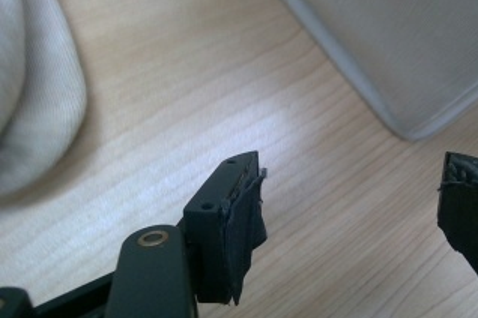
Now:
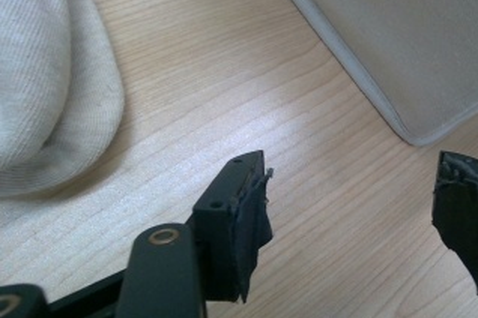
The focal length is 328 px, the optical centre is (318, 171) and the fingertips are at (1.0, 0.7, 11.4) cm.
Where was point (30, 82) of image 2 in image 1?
out of view
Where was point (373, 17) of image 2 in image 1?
out of view
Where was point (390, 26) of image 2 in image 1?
[367, 6]
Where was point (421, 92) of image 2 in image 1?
[407, 80]
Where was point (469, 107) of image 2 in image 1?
[460, 94]
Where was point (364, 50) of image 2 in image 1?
[346, 35]
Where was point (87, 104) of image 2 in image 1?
[44, 105]
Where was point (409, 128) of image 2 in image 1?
[400, 120]
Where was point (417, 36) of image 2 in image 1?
[395, 16]
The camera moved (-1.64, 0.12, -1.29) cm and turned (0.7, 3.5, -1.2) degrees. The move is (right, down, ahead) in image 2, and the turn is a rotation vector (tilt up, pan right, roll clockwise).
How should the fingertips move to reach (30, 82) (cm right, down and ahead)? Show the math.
In image 1: out of view, so can't triangulate
Estimated depth ≈ 10.0 cm
Right of the camera = (x − centre x) × depth / focal length = (30 − 318) × 10.0 / 328 = -8.8 cm
Down from the camera = (y − centre y) × depth / focal length = (82 − 171) × 10.0 / 328 = -2.7 cm
From the fingertips = (right, down, depth) − fingertips = (-8.8, -2.7, 10.0) − (1.0, 0.7, 11.4) = (-9.8, -3.4, -1.4) cm
Between the fingers? no
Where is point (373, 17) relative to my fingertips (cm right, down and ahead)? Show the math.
In image 1: out of view, so can't triangulate
Estimated depth ≈ 13.5 cm
Right of the camera = (x − centre x) × depth / focal length = (373 − 318) × 13.5 / 328 = 2.3 cm
Down from the camera = (y − centre y) × depth / focal length = (17 − 171) × 13.5 / 328 = -6.3 cm
From the fingertips = (right, down, depth) − fingertips = (2.3, -6.3, 13.5) − (1.0, 0.7, 11.4) = (1.3, -7.0, 2.1) cm
Between the fingers? no
